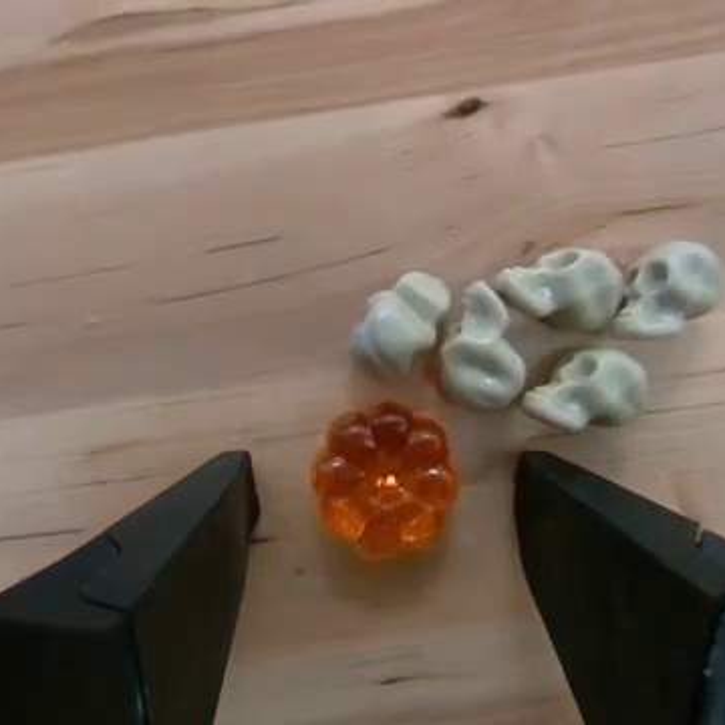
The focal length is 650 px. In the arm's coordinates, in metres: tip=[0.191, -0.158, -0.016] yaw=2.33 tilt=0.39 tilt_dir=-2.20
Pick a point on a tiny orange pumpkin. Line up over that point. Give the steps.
Tiny orange pumpkin: pixel (381, 480)
Where the gripper would land: (391, 472)
Offset right in the image ≈ -0.001 m
Offset up in the image ≈ 0.000 m
Image right, in the arm's axes = (cos(yaw), sin(yaw)) = (cos(2.33), sin(2.33)) = (-0.688, 0.725)
Image up, in the arm's axes = (-sin(yaw), cos(yaw)) = (-0.725, -0.688)
Move = offset right · image right + offset up · image up = -0.001 · (-0.688, 0.725) + 0.000 · (-0.725, -0.688) = (0.001, -0.001) m
Goal = tip + move = (0.191, -0.158) + (0.001, -0.001) = (0.192, -0.159) m
Length of the move = √(0.001² + (-0.001)²) = 0.001 m
Lined up before moving (within 0.02 m)? 0.001 < 0.02, so yes
